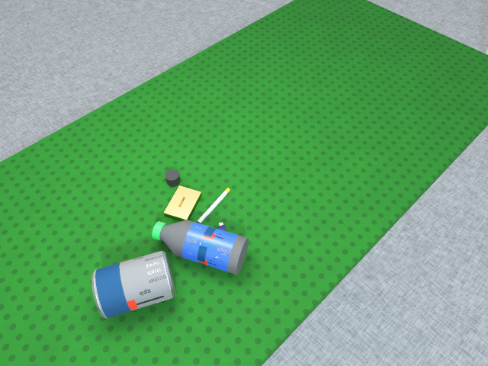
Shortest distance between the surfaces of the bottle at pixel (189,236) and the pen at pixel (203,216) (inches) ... 0.7
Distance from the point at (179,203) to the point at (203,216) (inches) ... 2.0
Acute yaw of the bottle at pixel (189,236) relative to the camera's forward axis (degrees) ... 71
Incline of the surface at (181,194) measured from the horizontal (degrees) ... 3
